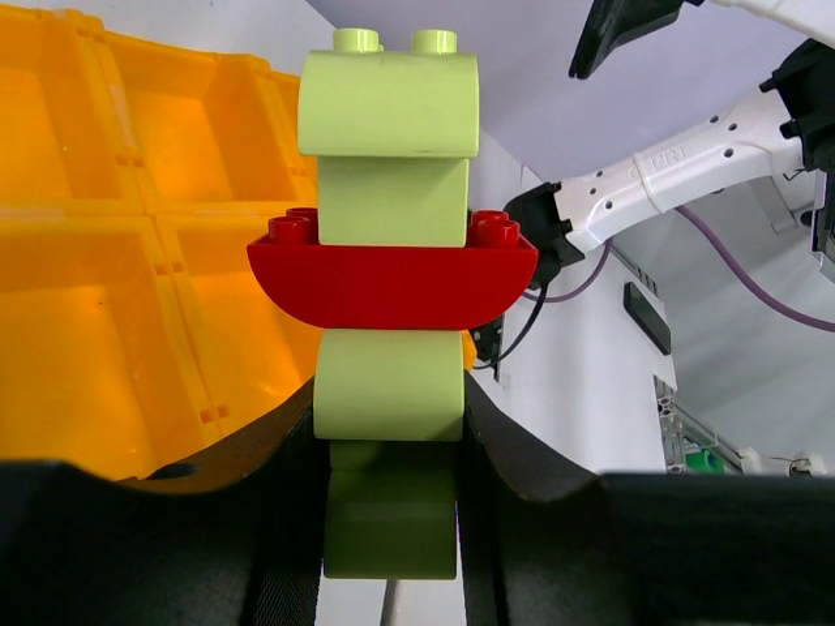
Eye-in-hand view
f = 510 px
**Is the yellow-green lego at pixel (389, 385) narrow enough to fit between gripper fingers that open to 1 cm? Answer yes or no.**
no

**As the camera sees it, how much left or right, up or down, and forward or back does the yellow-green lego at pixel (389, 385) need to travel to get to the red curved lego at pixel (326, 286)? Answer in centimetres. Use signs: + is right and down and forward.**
-1.4, -2.1, 0.2

